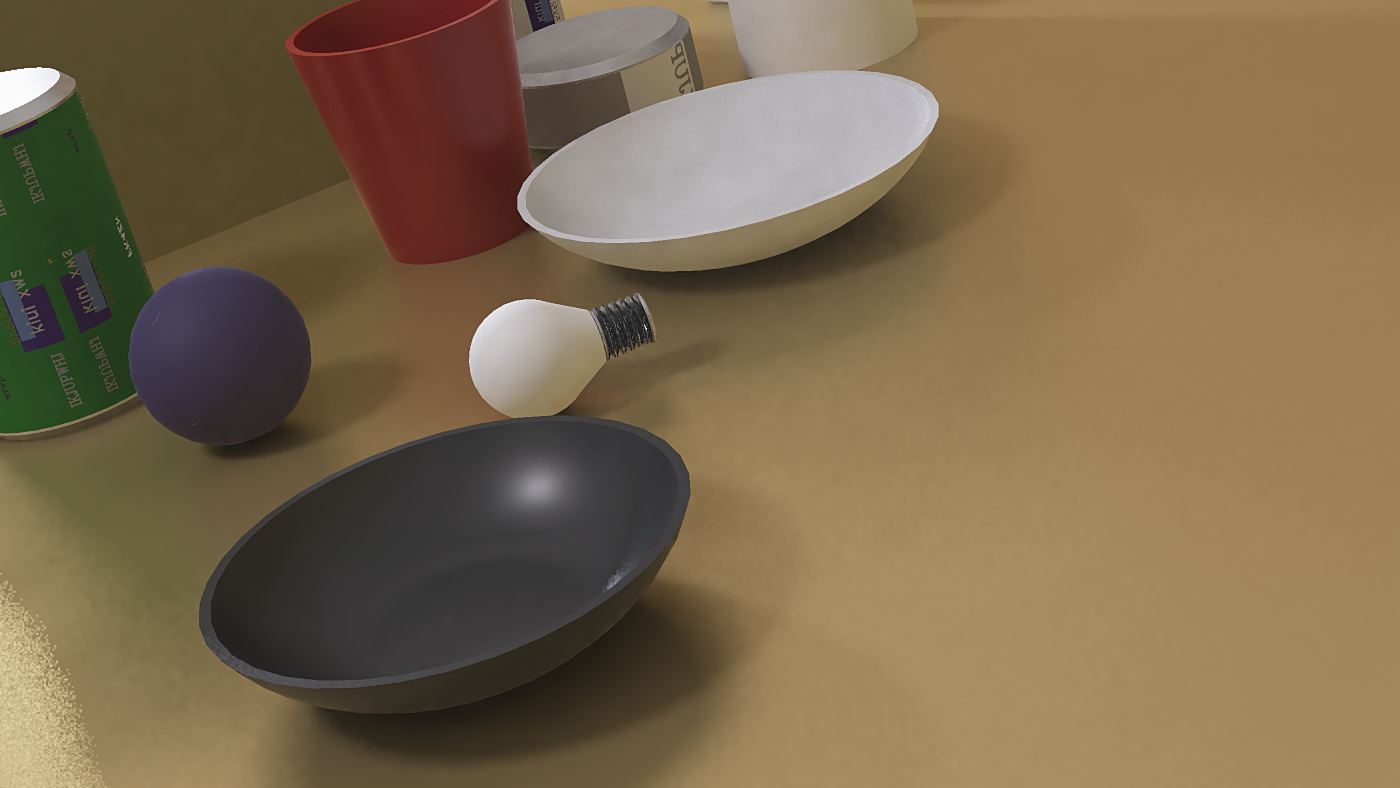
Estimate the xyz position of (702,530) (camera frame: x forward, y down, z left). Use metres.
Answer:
(0.571, 0.036, -0.001)

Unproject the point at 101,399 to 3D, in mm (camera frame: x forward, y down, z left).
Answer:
(732, 2, 203)

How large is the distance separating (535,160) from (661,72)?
0.207 ft

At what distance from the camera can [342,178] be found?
914 millimetres

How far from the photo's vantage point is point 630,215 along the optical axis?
0.780 metres

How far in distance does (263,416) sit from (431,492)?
0.346 ft

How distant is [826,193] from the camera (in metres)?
0.759

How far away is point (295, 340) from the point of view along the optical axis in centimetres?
67.6

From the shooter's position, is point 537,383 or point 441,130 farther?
point 441,130

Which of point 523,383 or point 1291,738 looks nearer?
point 1291,738

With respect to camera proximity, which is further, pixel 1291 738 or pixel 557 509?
pixel 557 509

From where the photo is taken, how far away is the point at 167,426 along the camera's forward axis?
2.221 feet

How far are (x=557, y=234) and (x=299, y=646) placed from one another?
0.211 metres

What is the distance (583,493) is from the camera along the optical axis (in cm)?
57.7

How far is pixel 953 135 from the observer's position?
79.2cm

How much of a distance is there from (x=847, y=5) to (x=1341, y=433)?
389mm

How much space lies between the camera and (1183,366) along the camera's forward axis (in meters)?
0.590
